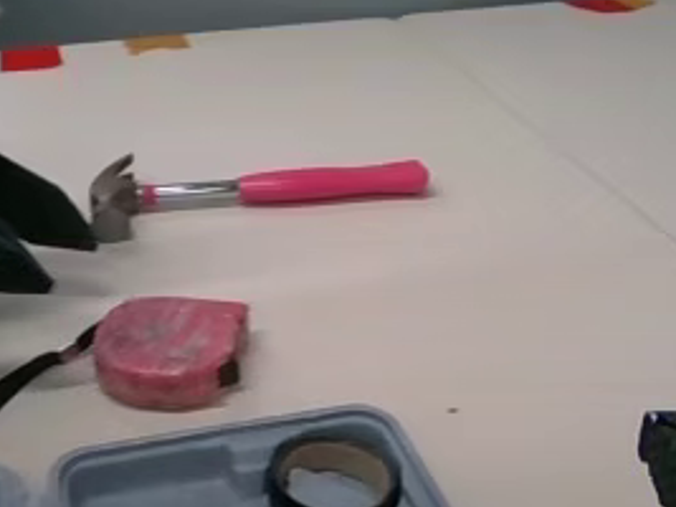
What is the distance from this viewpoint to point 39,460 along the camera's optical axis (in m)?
0.330

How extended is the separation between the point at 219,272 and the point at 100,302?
57 millimetres

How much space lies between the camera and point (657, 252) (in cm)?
47.5

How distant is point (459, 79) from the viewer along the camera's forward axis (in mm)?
684

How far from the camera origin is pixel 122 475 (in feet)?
1.019

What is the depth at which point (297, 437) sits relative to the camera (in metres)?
0.323

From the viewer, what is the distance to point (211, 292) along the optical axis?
431mm

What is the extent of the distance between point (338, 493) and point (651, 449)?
0.712ft

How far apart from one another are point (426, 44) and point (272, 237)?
1.086ft

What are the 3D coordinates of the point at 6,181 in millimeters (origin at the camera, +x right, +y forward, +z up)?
(-154, 444, 34)

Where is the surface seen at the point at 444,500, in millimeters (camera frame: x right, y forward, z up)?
(31, 294, -74)

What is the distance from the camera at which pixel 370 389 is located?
0.369 meters

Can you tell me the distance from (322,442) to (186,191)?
0.218 m

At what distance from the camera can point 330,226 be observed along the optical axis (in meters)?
0.488

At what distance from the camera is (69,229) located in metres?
0.457

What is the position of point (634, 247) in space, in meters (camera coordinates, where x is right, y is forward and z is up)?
(0.136, 0.479, 0.002)
